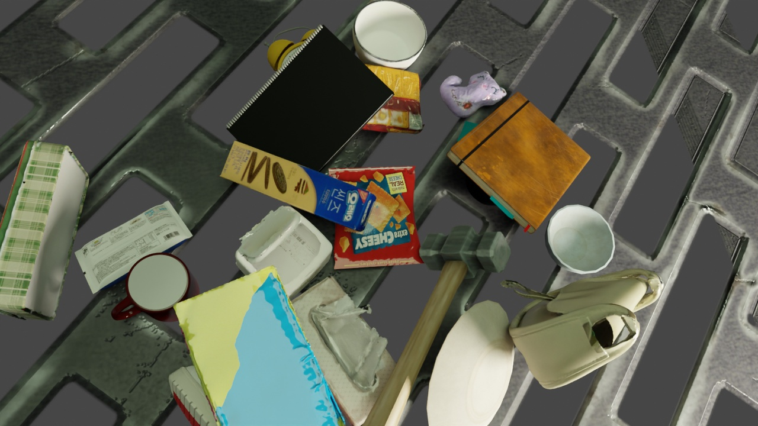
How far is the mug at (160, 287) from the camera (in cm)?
67.7
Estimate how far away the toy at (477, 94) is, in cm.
88.1
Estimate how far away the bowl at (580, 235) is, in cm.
82.1
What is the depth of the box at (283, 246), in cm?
70.1
